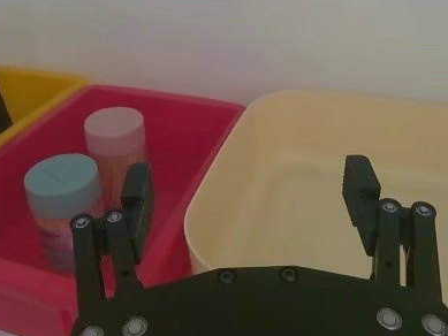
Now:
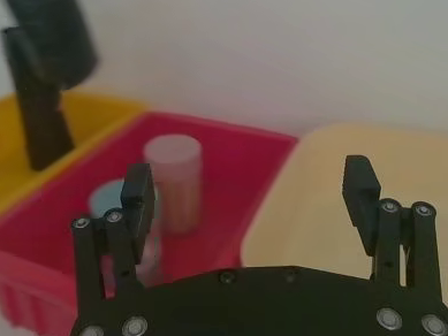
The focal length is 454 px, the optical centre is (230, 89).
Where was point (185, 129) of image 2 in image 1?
[128, 101]
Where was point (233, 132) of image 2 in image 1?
[177, 103]
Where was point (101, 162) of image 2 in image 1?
[39, 139]
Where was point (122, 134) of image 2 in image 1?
[61, 109]
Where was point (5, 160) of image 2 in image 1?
out of view
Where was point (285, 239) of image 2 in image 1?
[232, 207]
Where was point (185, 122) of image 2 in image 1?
[128, 94]
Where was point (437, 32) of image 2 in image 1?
out of view
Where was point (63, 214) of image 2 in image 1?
out of view
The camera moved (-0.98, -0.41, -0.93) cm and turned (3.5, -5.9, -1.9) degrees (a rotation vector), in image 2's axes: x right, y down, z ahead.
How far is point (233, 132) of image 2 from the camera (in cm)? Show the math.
In image 1: (177, 103)
Lens distortion: small
Corrected for the turn = (177, 103) rotated by (-3.5, 5.9, 1.9) degrees = (223, 130)
Parallax in x = 223 - 233 = -10 px
Pixels from centre = 223 - 230 = -7 px
Depth = (focal length × move right - pixels from centre × move ahead) / parallax = (454 × (-0.98) - (-7) × (-0.93)) / (-10) = (-444.92 - 6.51) / (-10) = -451.43 / (-10) = 45.1 cm
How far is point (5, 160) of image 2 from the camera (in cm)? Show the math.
In image 1: out of view, so can't triangulate
Depth by eye ≈ 53.2 cm
